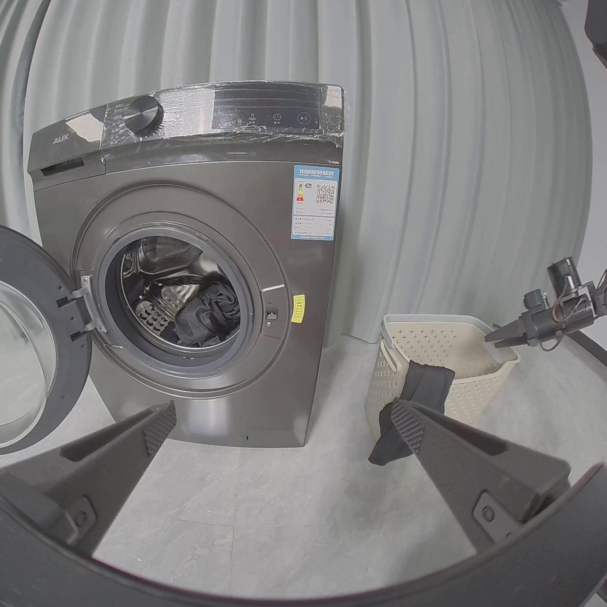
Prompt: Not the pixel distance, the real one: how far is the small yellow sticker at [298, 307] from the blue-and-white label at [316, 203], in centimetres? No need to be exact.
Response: 17 centimetres.

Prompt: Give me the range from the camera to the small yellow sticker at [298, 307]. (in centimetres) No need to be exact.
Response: 40 centimetres.

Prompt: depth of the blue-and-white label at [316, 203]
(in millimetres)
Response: 330 millimetres.

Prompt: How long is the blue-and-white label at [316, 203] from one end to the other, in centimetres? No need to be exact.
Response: 11 centimetres.

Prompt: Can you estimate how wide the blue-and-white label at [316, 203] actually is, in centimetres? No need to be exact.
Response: 7 centimetres.

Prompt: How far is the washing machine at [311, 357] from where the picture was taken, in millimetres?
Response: 446 millimetres.

